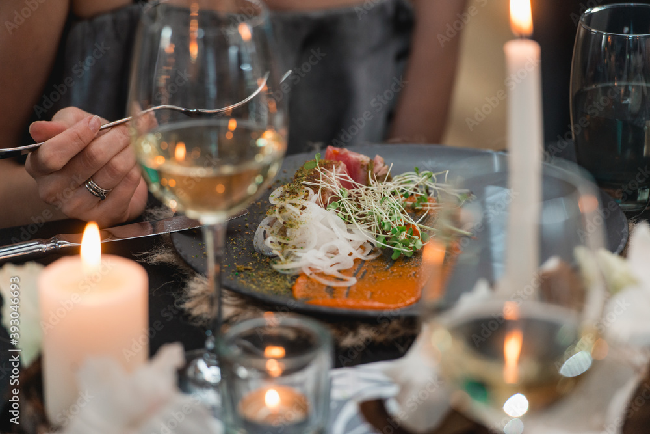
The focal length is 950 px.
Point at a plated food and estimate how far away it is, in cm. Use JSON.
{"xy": [351, 230], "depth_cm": 64.6}
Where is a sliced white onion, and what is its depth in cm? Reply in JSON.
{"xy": [312, 239], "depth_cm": 62.1}
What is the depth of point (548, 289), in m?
0.42
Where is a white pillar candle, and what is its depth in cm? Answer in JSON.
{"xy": [89, 321], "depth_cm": 43.8}
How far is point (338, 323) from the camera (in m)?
0.54
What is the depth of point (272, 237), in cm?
60.8
